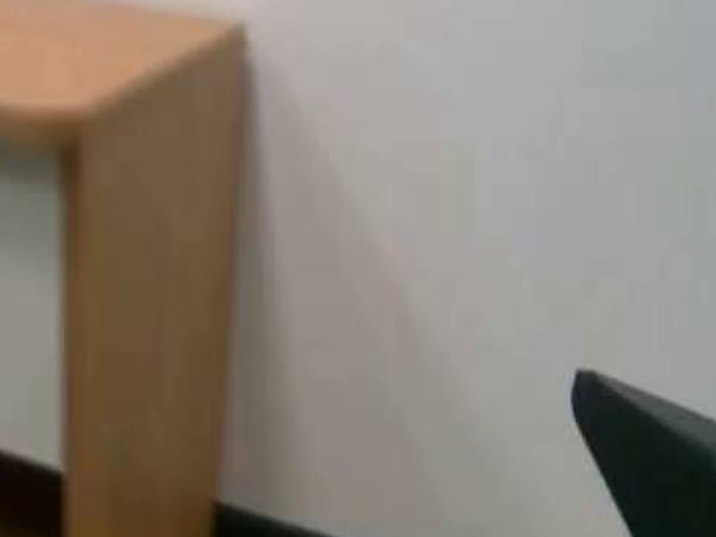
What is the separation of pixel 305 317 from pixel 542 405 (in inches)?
8.99

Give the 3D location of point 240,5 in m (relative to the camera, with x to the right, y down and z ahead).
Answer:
(-0.107, -0.175, 0.649)

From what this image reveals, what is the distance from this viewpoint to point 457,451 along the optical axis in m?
0.729

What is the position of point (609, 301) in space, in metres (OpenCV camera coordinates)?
(0.213, 0.023, 0.676)

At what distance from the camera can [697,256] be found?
2.164 feet

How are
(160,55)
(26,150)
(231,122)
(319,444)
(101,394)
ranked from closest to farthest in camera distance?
(26,150) → (101,394) → (160,55) → (231,122) → (319,444)

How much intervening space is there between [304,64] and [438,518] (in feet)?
1.194

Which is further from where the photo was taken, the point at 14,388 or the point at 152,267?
the point at 152,267

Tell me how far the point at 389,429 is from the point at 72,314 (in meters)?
0.419

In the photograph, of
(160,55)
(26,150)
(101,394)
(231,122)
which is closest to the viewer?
(26,150)

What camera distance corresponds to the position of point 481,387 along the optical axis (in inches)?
27.97

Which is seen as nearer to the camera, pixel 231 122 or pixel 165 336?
pixel 165 336

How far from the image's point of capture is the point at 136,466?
48.4 cm

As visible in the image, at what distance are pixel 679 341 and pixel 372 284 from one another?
264 mm

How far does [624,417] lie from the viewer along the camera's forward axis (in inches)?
4.68

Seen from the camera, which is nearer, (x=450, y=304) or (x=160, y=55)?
(x=160, y=55)

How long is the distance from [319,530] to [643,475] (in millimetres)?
689

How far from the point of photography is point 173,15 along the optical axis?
24.65 inches

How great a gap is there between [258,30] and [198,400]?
10.00 inches

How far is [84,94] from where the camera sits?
0.359 meters

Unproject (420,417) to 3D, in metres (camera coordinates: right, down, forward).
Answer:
(0.058, 0.110, 0.724)

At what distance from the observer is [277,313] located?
2.351 ft

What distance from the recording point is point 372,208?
68.1cm
